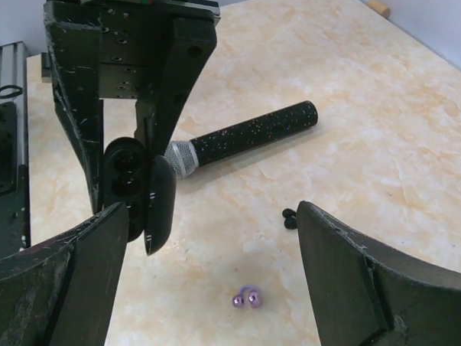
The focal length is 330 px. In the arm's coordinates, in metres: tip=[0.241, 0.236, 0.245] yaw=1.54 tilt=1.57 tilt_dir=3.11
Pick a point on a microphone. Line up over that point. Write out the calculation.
Microphone: pixel (191, 154)
Going straight down, the gripper lands at: (225, 337)
Error right in the image ≈ -0.040 m
Error up in the image ≈ 0.205 m
Image right, in the arm's axes = (cos(yaw), sin(yaw)) = (cos(1.54), sin(1.54)) = (0.031, 1.000)
Image up, in the arm's axes = (-sin(yaw), cos(yaw)) = (-1.000, 0.031)
Move = error right × image right + error up × image up = -0.040 × (0.031, 1.000) + 0.205 × (-1.000, 0.031) = (-0.206, -0.034) m
Target = tip + move = (0.241, 0.236) + (-0.206, -0.034) = (0.035, 0.202) m
Length of the move = √((-0.206)² + (-0.034)²) = 0.209 m
Lined up before moving (within 0.02 m)? 0.209 ≥ 0.02, so no
